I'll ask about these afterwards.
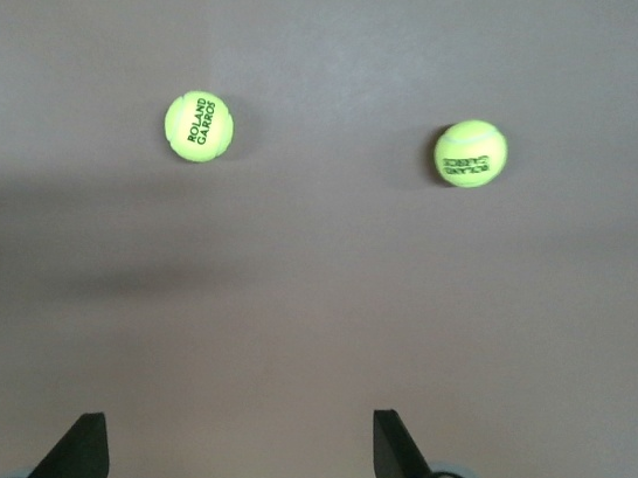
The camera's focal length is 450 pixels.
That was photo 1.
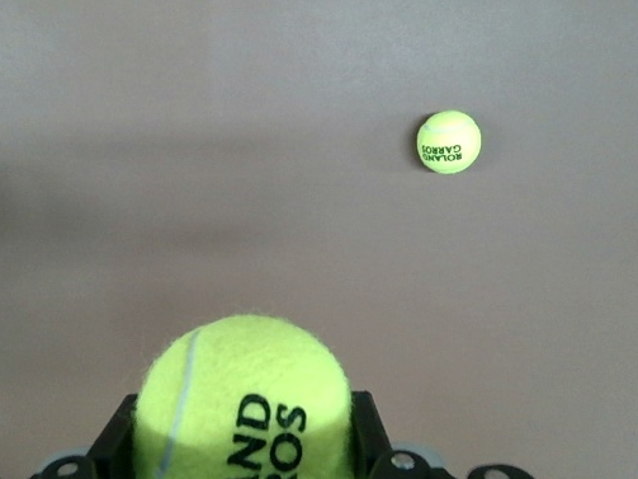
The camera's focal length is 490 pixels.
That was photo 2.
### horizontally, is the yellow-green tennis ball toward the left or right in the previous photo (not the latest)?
Right.

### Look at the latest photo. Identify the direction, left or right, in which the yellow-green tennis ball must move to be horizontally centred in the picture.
Left.

